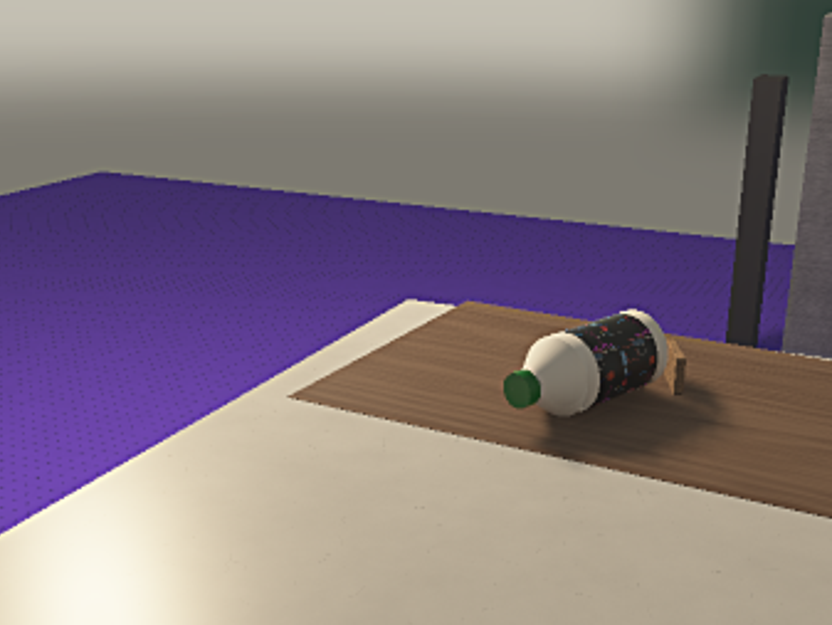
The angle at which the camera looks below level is 17°.
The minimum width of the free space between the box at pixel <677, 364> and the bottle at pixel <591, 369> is 7 mm.
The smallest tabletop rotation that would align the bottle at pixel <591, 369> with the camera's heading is 48°.
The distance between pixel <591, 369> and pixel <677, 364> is 108 mm.
